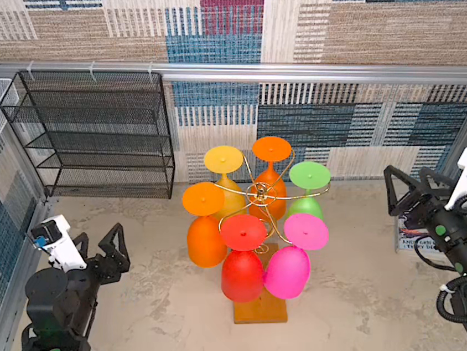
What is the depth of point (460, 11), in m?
0.899
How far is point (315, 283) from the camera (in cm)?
103.0
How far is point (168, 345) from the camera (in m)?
0.932
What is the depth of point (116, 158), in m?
1.191
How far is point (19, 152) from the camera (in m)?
1.117
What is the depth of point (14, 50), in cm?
93.7
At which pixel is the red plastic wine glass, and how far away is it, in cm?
(242, 275), 75.8 cm
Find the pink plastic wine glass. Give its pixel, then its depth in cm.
(286, 278), 78.4 cm
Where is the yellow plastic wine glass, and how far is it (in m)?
(224, 159), 0.806 m
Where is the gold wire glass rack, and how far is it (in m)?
(261, 310), 0.961 m
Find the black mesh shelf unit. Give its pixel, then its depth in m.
(84, 134), 1.126 m
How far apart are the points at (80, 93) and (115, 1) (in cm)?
25.4
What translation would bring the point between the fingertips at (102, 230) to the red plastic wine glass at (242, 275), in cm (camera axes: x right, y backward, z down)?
25.4, 0.2, 8.1
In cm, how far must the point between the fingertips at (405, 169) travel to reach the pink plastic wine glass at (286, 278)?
28.0
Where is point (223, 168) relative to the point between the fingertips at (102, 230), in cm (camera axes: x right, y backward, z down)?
21.9, -2.8, -11.6
